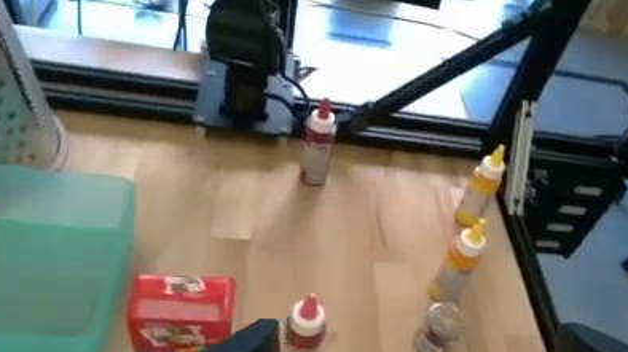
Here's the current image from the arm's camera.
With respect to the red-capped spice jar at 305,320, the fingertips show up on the right side of the frame.
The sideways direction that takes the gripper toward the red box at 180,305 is left.
